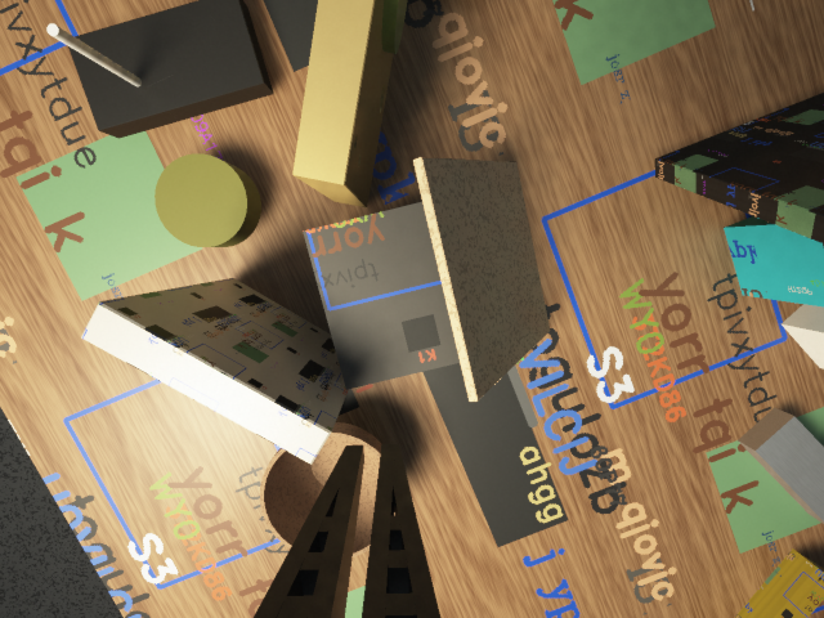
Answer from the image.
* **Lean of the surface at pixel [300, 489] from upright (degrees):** 38 degrees
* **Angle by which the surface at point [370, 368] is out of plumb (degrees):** 90 degrees
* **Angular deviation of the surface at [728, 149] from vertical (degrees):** 24 degrees
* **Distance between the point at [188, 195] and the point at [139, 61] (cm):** 8 cm
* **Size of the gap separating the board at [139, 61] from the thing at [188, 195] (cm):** 3 cm
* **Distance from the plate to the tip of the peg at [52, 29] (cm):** 6 cm
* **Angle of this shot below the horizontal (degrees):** 82 degrees
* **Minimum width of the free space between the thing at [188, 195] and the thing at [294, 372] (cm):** 2 cm
